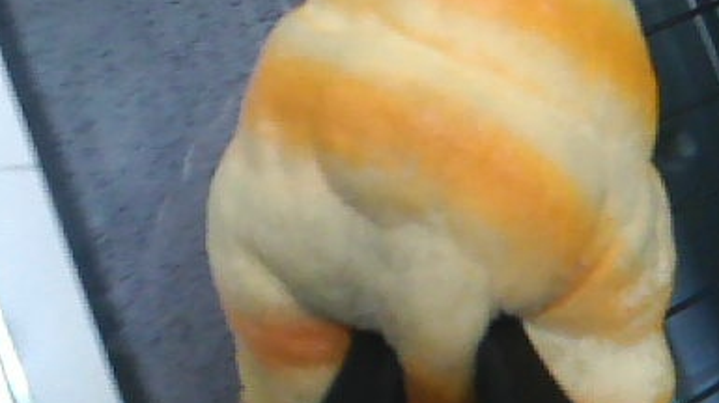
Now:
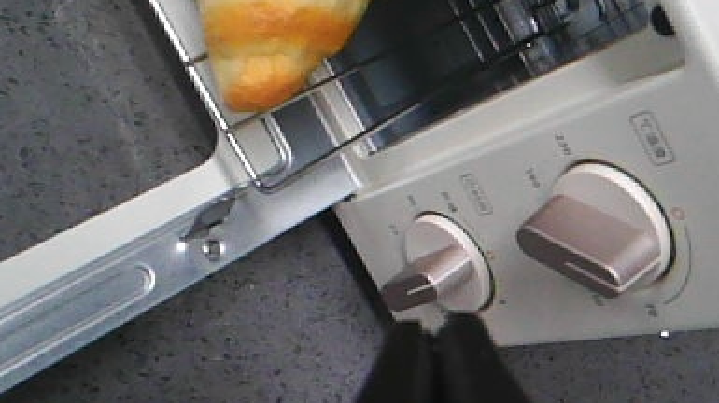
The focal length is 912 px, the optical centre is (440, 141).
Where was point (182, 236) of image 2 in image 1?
out of view
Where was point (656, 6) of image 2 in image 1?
out of view
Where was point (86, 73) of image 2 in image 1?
hidden
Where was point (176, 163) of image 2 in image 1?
out of view
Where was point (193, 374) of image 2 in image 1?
out of view
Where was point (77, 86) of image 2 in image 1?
hidden
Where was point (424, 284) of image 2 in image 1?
out of view
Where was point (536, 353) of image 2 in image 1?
out of view
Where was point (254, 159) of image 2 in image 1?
out of view
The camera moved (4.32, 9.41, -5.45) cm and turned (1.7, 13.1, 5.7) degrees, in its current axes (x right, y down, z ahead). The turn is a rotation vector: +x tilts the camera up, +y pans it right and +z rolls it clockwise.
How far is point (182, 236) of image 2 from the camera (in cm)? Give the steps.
Same point in image 1: out of view, so can't triangulate
Estimated depth ≈ 29.1 cm
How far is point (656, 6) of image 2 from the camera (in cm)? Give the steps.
Same point in image 1: out of view, so can't triangulate
Estimated depth ≈ 21.7 cm
